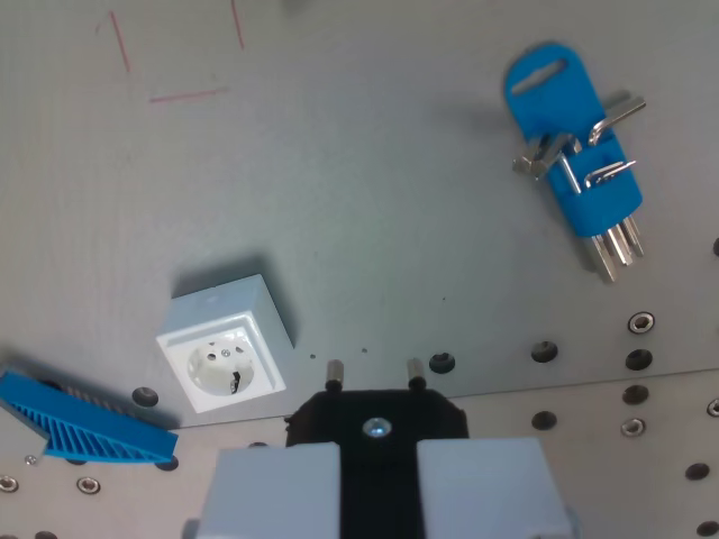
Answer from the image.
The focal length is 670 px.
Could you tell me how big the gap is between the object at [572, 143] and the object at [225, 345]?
17 centimeters
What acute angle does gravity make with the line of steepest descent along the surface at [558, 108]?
82°
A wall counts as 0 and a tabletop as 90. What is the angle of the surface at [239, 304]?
3°
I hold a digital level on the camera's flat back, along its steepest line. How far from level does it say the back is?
28°
